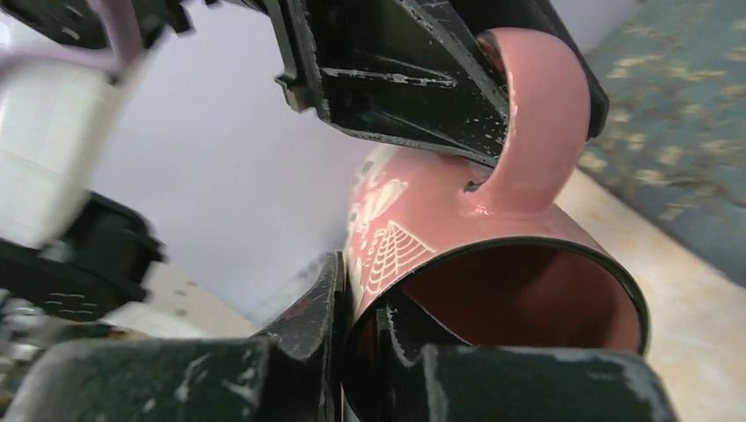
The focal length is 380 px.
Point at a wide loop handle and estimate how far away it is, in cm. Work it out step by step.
Pixel: (537, 61)
Opposite edges: (524, 215), (537, 30)
Span in pixels = √((537 - 524)² + (215 - 30)²) = 185 px
Actual span ≈ 4.7 cm
Distance = focal length × actual span / span in pixels = 380 × 4.7 / 185 = 9.7 cm
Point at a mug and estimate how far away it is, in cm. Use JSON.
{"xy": [462, 236], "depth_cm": 9.3}
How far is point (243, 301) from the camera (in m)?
0.83
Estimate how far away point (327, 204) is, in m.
0.73
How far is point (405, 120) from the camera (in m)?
0.13
